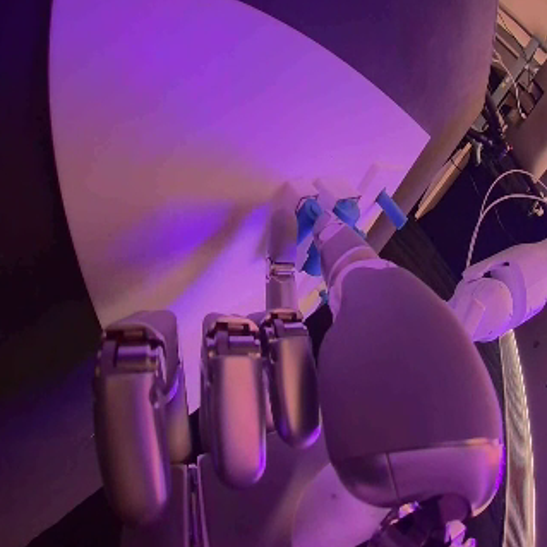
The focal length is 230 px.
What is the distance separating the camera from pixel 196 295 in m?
0.15

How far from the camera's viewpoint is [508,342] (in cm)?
192.7

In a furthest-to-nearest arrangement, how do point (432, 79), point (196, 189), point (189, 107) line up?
point (432, 79)
point (196, 189)
point (189, 107)

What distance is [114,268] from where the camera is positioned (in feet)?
0.29

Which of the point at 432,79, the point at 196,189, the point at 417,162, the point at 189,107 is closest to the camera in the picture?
the point at 189,107

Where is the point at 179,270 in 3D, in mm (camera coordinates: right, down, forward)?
(-52, -2, 123)

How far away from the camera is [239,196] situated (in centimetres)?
12.0

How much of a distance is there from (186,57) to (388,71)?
0.13 metres

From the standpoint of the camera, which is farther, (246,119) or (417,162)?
(417,162)

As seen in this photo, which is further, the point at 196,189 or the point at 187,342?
the point at 187,342

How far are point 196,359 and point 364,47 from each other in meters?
0.24

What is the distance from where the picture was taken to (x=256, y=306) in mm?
234

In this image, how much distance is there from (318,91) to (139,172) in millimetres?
88

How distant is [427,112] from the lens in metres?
0.21

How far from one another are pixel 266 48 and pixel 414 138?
24.2cm

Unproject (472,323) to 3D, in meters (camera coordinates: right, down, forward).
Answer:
(0.292, 0.057, 0.254)

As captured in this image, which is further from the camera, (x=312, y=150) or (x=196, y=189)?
(x=312, y=150)

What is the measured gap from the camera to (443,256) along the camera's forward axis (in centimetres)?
232.8

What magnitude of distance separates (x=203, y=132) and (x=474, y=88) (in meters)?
0.48

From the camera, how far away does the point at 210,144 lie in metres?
0.09

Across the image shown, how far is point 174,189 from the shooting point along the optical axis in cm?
9.0

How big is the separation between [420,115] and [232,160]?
9.10 inches

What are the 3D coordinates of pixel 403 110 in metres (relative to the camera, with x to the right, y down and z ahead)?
(0.114, -0.123, 0.170)
